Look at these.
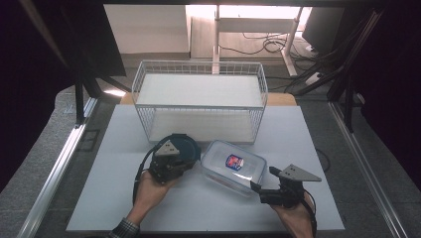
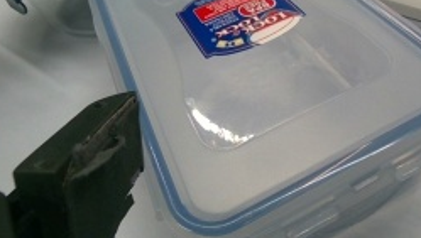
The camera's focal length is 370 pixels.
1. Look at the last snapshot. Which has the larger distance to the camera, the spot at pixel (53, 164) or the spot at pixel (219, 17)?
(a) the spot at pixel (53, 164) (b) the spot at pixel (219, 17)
b
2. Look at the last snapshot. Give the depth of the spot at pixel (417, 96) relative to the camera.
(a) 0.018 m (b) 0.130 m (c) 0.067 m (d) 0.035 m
b
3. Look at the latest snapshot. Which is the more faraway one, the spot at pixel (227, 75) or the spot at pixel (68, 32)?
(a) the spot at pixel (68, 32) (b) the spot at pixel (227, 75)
a
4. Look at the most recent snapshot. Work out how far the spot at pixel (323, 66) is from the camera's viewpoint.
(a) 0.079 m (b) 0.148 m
b
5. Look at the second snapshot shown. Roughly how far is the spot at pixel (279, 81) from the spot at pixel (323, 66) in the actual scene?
0.020 m
